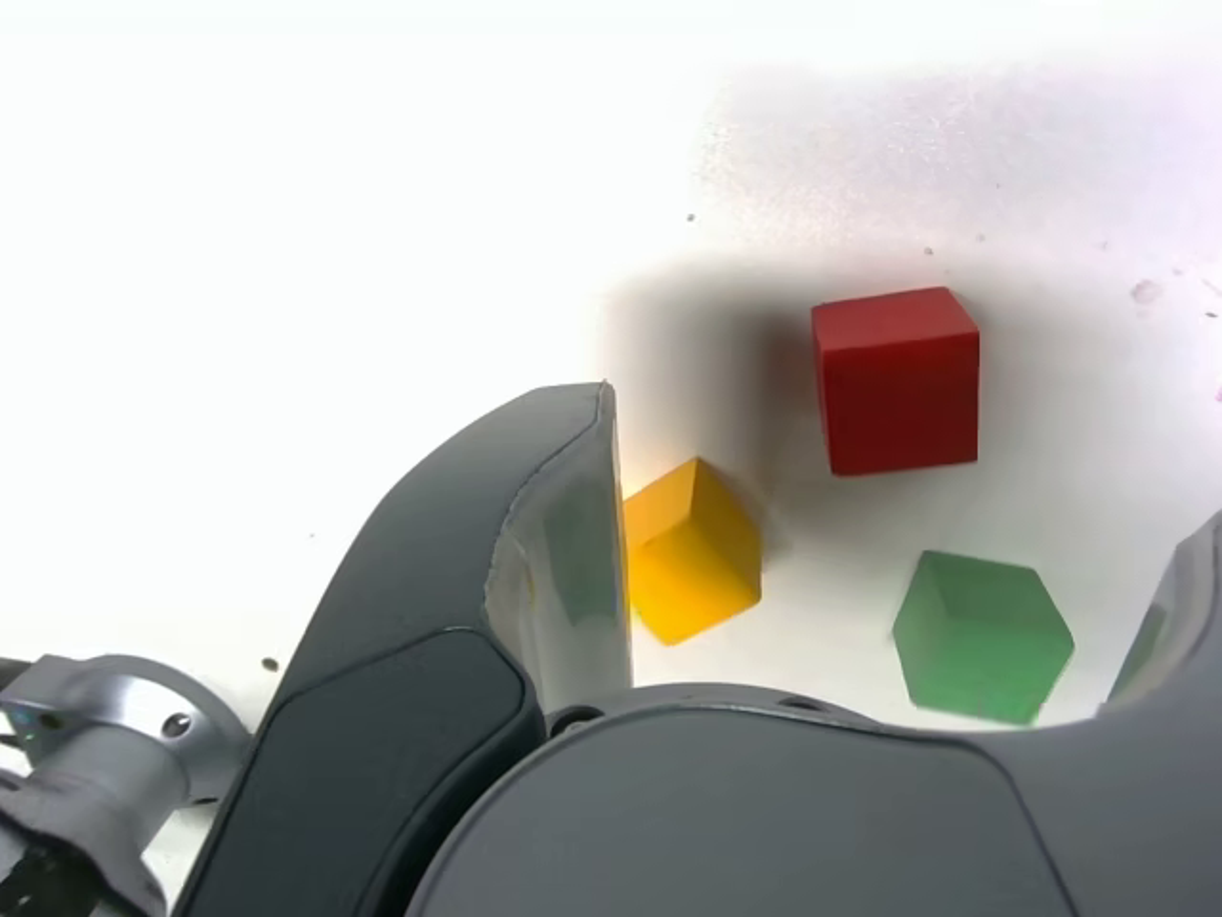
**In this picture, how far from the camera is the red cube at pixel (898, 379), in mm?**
About 199 mm.

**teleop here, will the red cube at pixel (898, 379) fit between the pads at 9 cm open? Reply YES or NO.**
YES.

